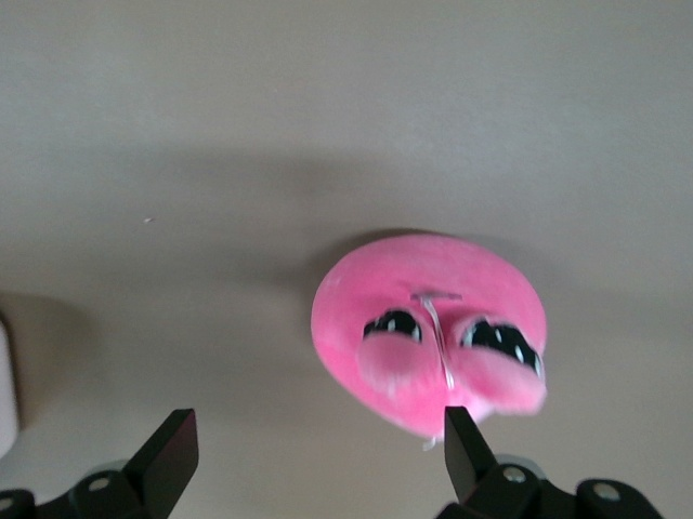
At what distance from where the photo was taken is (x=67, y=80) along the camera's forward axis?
1.255 ft

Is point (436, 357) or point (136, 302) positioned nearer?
point (436, 357)

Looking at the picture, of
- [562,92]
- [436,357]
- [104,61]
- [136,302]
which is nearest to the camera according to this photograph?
[436,357]

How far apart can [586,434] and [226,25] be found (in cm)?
52.5

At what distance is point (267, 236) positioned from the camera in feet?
1.327

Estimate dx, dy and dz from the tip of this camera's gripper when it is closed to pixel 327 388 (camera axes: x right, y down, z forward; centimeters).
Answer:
(-1.2, 7.5, 27.7)

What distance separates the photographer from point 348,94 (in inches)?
14.41

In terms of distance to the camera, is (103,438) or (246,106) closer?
(246,106)

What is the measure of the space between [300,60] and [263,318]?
24.6 centimetres

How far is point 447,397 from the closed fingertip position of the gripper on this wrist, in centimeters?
10.7

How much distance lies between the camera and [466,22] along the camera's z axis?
0.345 metres

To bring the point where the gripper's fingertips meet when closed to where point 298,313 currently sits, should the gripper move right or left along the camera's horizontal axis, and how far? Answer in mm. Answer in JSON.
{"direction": "left", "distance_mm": 40}

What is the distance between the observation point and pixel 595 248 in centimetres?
38.2

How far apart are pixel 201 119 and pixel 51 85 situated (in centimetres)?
14.5

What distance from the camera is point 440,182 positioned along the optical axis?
0.379m

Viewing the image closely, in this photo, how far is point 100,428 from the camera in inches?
18.79

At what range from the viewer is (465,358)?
23.2 centimetres

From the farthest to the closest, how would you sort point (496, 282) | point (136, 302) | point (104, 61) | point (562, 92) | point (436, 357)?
1. point (136, 302)
2. point (104, 61)
3. point (562, 92)
4. point (496, 282)
5. point (436, 357)

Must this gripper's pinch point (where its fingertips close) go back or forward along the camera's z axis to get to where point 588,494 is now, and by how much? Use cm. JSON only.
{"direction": "back", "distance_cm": 6.9}

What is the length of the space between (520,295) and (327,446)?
0.910 ft

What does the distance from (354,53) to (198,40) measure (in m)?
0.138

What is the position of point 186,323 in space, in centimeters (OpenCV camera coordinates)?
(-16.9, 6.5, 43.5)

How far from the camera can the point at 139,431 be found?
474mm

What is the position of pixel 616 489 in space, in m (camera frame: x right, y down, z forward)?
(0.060, 0.051, 0.093)

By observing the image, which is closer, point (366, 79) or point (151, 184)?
point (366, 79)

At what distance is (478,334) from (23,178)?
1.469 ft

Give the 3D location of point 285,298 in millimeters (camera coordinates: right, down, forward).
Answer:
(-64, 38, 419)
